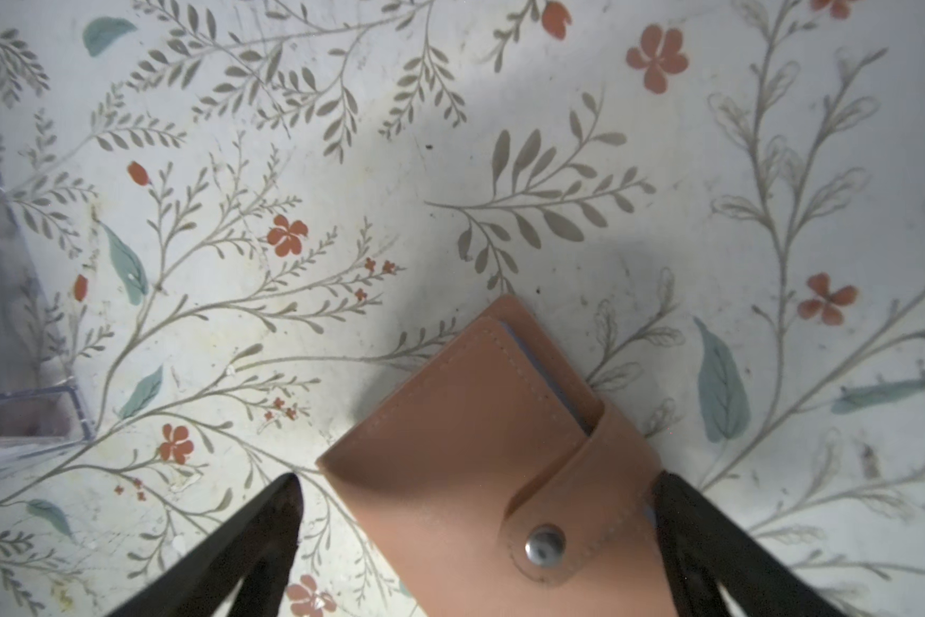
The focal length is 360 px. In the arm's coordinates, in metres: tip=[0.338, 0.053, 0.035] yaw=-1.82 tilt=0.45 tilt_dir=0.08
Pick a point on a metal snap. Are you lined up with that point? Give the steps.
Metal snap: at (546, 542)
Going straight down, the gripper lands at: (477, 489)
Gap right in the image ~ 0.019 m
Gap up in the image ~ -0.010 m
Image right, in the arm's axes = (cos(yaw), sin(yaw)) = (cos(-1.82), sin(-1.82)) = (-0.247, -0.969)
Image up, in the arm's axes = (-sin(yaw), cos(yaw)) = (0.969, -0.247)
Move = gap right * image right + gap up * image up = 0.019 * (-0.247, -0.969) + (-0.010) * (0.969, -0.247) = (-0.014, -0.016) m
Target = tip + move = (0.338, 0.053) + (-0.014, -0.016) = (0.324, 0.037) m
Length of the move = sqrt((-0.014)**2 + (-0.016)**2) = 0.021 m
Lined up (within 0.02 m)? 0.021 >= 0.02, so no
